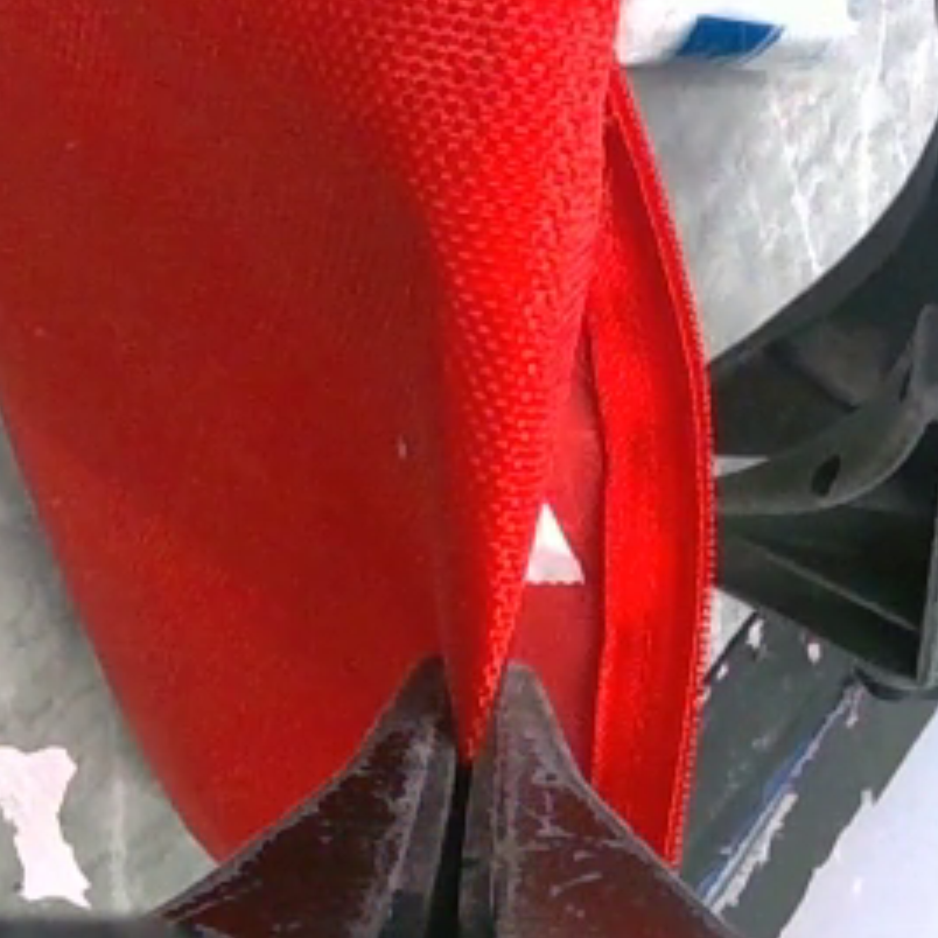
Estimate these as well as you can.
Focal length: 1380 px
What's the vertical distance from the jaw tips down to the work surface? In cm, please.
I'd estimate 12.5 cm.
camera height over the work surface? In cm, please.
The camera is at 21.4 cm.
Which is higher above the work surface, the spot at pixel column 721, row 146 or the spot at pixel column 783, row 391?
The spot at pixel column 783, row 391 is higher.
